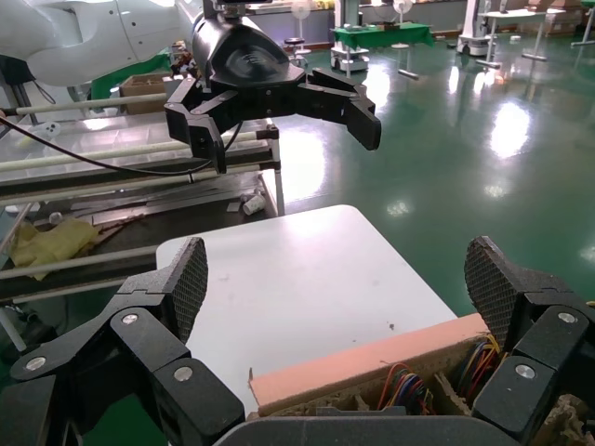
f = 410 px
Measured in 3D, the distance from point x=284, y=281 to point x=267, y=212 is 930mm.
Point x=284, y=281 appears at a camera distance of 973mm.
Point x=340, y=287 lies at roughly 942mm from the camera.
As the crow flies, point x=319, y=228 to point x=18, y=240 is 1325mm.
